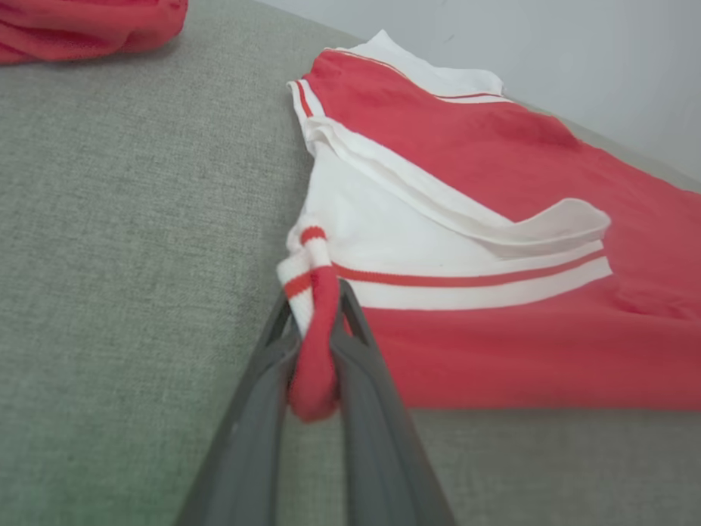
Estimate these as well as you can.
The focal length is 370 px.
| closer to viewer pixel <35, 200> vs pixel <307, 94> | pixel <35, 200> |
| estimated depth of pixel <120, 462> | 0.09 meters |
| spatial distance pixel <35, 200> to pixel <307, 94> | 0.15 meters |
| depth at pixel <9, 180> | 0.12 meters |
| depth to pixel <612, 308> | 0.19 meters |
